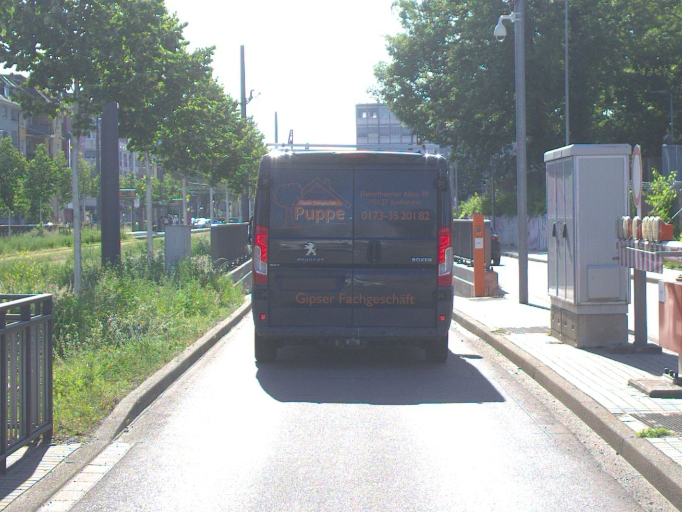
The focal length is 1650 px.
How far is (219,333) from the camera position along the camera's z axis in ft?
62.9

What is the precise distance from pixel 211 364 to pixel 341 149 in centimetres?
244

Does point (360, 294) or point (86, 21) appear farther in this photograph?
point (86, 21)

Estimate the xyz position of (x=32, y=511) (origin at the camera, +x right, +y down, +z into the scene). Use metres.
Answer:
(-1.53, 1.26, 8.21)

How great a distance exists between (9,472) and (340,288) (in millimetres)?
6823

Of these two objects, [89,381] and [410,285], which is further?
[410,285]

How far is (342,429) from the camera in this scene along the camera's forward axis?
448 inches

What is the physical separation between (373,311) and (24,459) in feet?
21.5

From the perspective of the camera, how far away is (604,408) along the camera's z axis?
11732 millimetres

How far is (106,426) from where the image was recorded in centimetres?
1117

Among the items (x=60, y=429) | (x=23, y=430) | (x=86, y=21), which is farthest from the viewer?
(x=86, y=21)

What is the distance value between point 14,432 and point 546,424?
4050 mm

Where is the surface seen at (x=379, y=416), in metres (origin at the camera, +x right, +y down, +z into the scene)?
(0.29, 1.17, 12.12)

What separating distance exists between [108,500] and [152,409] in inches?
152

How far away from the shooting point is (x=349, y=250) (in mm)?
15890

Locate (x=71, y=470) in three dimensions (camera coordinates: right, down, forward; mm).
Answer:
(-1532, 1212, 9420)

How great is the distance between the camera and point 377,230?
15.8 meters

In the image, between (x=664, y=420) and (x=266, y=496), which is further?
(x=664, y=420)

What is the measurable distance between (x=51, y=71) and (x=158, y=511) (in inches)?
632

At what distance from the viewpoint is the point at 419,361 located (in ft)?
55.5

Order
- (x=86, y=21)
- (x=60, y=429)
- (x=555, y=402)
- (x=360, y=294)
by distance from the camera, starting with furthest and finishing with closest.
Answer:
1. (x=86, y=21)
2. (x=360, y=294)
3. (x=555, y=402)
4. (x=60, y=429)

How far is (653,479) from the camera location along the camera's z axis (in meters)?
9.36

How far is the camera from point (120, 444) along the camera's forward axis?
1054 centimetres
